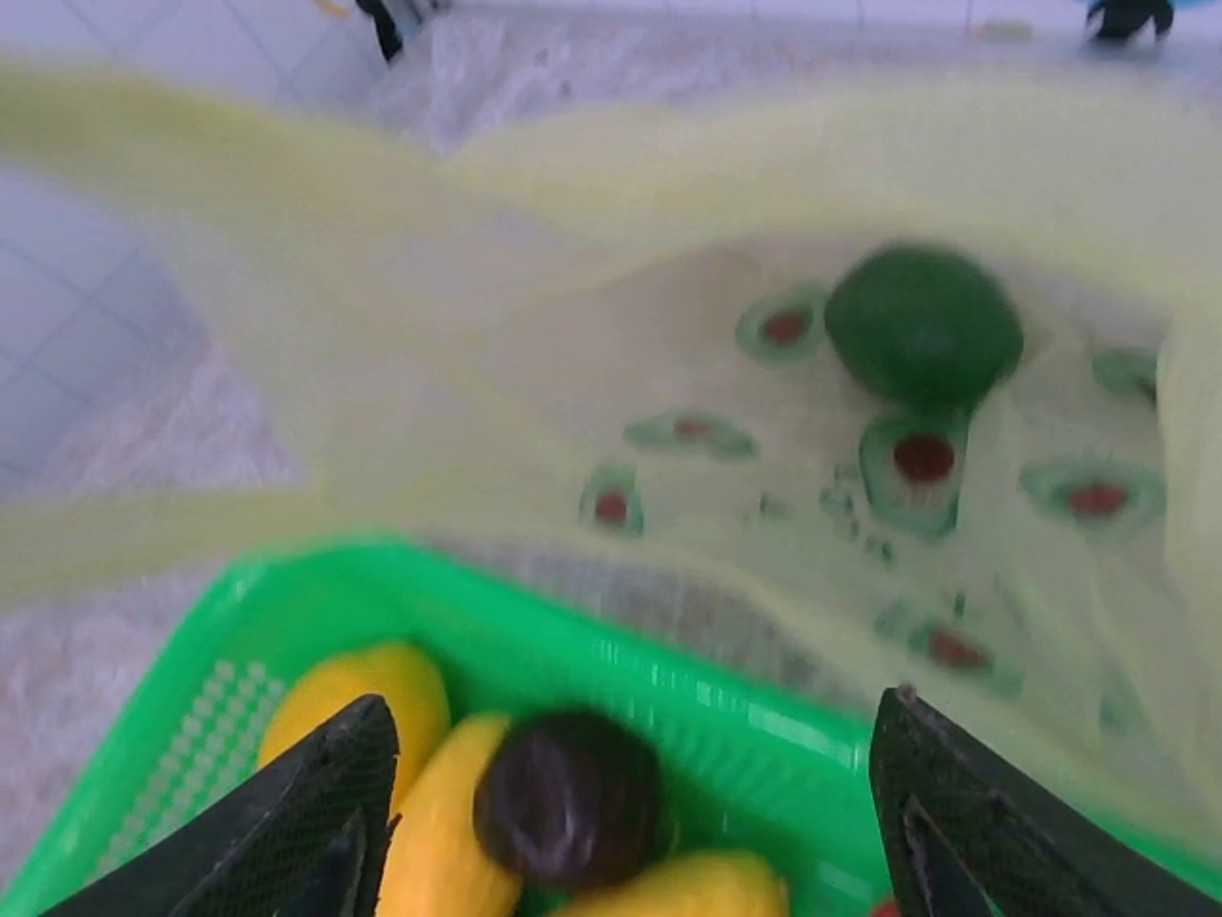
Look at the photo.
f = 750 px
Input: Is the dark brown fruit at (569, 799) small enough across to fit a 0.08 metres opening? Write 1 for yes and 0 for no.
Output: 1
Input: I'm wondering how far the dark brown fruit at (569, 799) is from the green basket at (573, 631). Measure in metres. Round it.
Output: Around 0.05 metres.
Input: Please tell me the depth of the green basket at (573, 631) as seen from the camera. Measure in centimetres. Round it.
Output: Estimated at 23 centimetres.
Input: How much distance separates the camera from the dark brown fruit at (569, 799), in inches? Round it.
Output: 9 inches, roughly.
